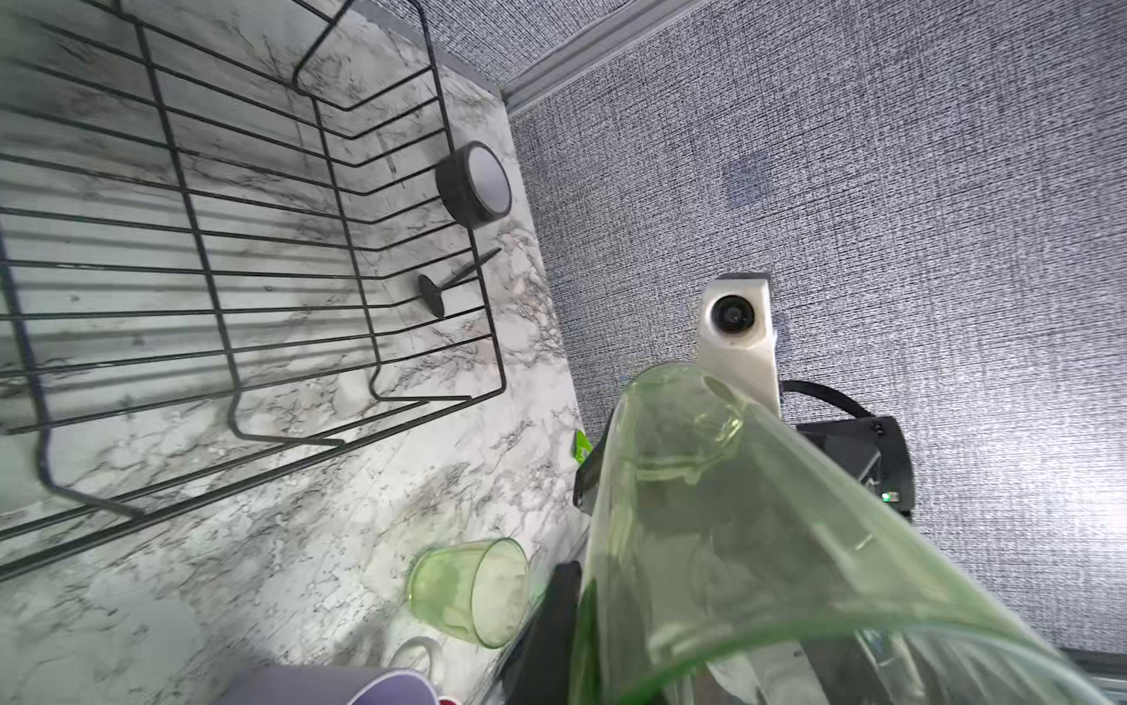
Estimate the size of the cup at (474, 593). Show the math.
Actual size ≈ 10.9 cm
Endpoints: (408, 593), (526, 593)
Size in the image = 526 − 408 = 118 px
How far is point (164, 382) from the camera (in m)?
0.246
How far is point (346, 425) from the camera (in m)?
0.338
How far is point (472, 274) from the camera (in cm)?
52.2
